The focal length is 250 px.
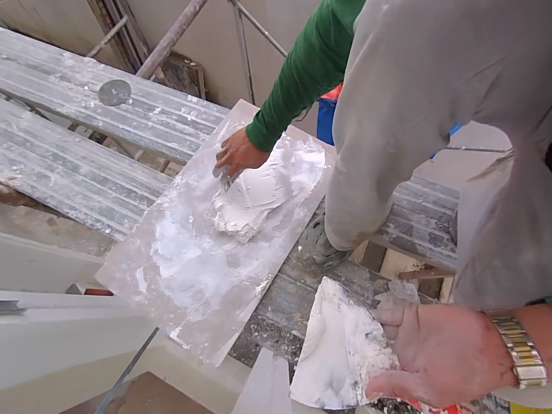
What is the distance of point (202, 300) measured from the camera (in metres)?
0.567

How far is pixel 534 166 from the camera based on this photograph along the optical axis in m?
0.323

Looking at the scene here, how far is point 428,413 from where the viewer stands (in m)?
0.252

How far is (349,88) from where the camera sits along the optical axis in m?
0.225

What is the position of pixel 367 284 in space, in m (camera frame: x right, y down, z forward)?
(0.212, 0.181, 0.593)

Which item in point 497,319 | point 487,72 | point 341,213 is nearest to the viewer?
point 487,72

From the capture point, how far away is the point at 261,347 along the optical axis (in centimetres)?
195.1

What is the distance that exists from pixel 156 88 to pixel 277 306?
0.721m

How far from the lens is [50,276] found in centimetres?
156.8

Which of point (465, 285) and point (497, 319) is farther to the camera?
point (465, 285)

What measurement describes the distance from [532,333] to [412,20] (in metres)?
0.284

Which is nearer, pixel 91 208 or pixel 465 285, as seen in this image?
pixel 465 285

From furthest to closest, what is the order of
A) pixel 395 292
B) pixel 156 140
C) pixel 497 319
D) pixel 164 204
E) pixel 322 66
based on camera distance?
1. pixel 156 140
2. pixel 164 204
3. pixel 395 292
4. pixel 322 66
5. pixel 497 319

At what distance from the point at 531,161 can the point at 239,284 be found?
1.763 ft

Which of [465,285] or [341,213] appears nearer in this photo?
[465,285]

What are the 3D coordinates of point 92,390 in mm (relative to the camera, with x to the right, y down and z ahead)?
(-729, 732, 1011)

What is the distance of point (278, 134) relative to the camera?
515 mm

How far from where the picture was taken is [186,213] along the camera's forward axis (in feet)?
2.079

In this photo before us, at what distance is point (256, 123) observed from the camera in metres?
0.509

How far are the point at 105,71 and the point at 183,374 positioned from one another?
5.305ft

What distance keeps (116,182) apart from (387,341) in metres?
0.704

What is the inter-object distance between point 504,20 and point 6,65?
1.238 m

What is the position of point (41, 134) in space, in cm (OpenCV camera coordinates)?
(-66.4, -20.6, 71.8)
